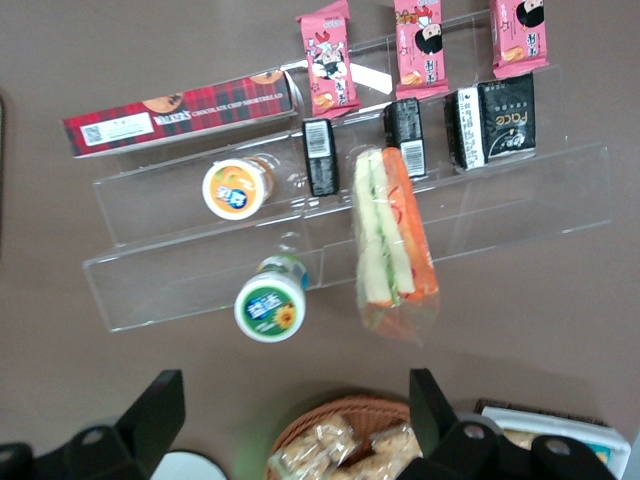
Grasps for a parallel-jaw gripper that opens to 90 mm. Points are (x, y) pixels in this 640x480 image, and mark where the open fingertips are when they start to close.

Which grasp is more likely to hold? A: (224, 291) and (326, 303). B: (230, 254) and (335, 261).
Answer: A

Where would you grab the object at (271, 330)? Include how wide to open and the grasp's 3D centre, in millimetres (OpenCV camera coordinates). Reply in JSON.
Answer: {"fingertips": [[233, 281], [315, 313]], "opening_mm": 76, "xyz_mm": [-42, 49, 333]}

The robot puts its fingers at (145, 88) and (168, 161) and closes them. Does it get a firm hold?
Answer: Yes

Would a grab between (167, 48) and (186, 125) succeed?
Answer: No

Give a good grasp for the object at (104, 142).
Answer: [[179, 88], [195, 148]]

